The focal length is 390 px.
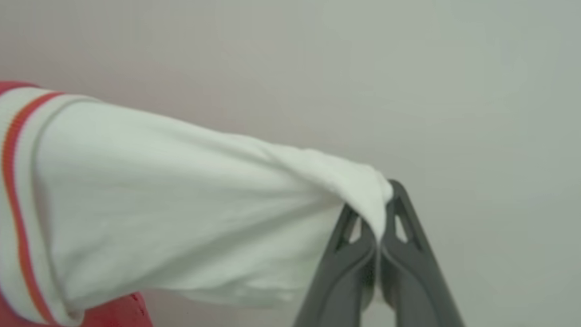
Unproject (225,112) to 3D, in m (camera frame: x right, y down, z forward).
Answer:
(-0.049, -0.040, 0.321)

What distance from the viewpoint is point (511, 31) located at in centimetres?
25.0

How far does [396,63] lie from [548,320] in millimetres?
323

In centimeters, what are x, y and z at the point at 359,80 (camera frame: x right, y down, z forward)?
(5.1, -6.2, 28.8)

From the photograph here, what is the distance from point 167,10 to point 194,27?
0.02 metres

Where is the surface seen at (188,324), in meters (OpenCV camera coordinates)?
(-0.107, 0.173, 0.446)

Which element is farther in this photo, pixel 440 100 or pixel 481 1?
pixel 440 100

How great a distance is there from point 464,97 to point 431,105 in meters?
0.03

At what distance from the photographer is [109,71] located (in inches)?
12.79

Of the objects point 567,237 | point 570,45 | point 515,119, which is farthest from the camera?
point 567,237

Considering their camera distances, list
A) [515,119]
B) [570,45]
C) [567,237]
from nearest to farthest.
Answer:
[570,45]
[515,119]
[567,237]

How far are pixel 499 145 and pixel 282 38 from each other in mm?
186

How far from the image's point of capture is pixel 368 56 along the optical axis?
10.98 inches

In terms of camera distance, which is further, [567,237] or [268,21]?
[567,237]

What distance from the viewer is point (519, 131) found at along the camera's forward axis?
27.9 centimetres

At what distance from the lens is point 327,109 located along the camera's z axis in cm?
30.3

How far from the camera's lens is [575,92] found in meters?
0.26

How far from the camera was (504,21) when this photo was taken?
248 mm

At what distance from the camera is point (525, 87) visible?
0.26 m

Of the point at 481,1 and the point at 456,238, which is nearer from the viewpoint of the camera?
the point at 481,1

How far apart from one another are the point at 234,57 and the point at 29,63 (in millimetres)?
159

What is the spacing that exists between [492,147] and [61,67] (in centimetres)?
33.8

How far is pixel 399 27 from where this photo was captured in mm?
266
